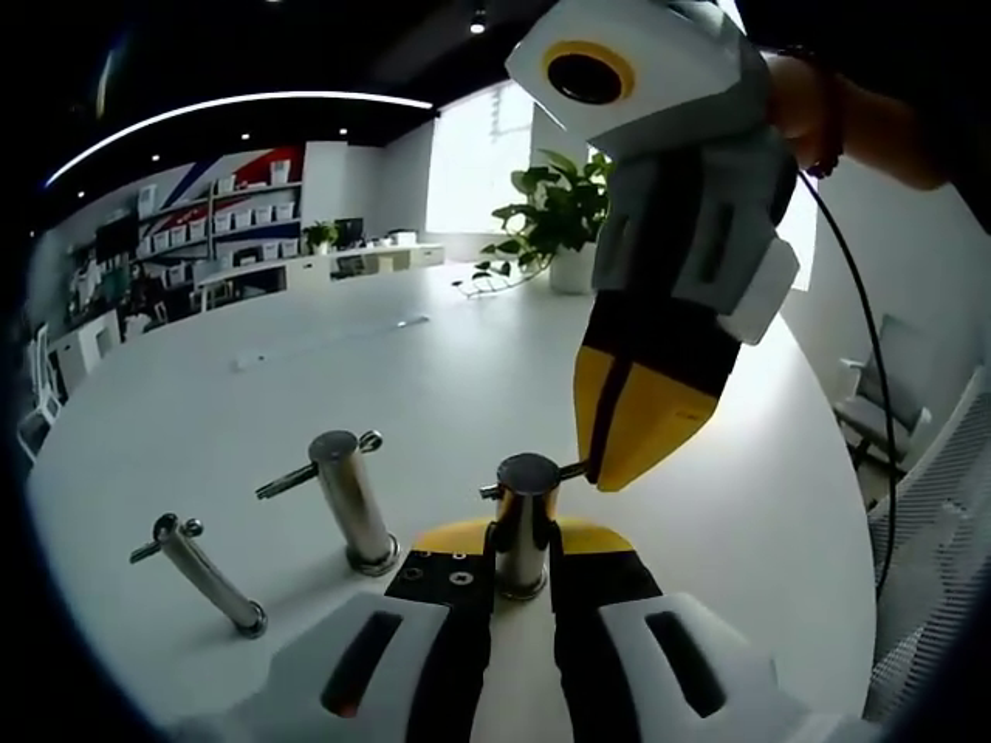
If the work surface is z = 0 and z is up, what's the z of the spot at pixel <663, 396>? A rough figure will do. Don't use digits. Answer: ninety-three millimetres
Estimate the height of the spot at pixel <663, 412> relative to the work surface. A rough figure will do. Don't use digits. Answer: eighty-nine millimetres
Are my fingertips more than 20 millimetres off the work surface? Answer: yes
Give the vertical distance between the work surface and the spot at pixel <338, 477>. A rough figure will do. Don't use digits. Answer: fifty-eight millimetres
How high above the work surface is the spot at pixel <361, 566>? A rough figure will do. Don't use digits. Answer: zero millimetres
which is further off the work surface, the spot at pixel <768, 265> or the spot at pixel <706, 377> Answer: the spot at pixel <768, 265>
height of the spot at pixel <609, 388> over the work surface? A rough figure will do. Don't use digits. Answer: eighty-five millimetres
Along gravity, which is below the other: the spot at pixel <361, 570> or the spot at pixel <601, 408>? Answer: the spot at pixel <361, 570>
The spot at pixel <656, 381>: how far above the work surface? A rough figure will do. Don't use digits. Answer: ninety-six millimetres
